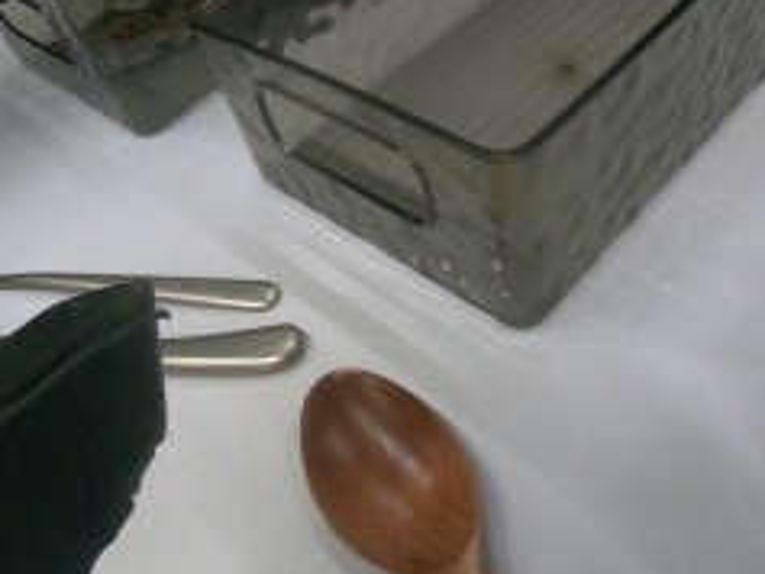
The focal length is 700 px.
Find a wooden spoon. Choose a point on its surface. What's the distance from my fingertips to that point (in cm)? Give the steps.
Where the fingertips would meet: pixel (479, 310), depth ≈ 11.2 cm
Wooden spoon: pixel (395, 482), depth ≈ 18.6 cm
Ahead = object depth - fingertip depth = 18.6 - 11.2 = 7.4 cm
Right of the fingertips ≈ -1.6 cm
Down from the fingertips ≈ 5.0 cm
Distance = √(ahead² + right² + down²) = √(7.4² + (-1.6)² + 5.0²) = 9.1 cm
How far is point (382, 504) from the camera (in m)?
0.18
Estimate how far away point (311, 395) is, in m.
0.20
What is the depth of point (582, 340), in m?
0.23
